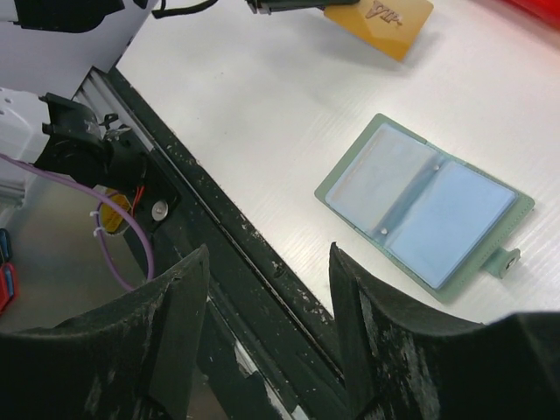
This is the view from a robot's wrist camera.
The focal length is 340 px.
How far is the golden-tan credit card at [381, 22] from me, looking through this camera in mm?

302

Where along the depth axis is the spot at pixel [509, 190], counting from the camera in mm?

256

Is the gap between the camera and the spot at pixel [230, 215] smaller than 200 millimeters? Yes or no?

No.

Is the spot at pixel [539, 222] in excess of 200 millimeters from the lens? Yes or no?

Yes.

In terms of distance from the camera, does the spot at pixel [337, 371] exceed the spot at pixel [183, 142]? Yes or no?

No.

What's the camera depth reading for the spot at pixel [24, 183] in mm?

687

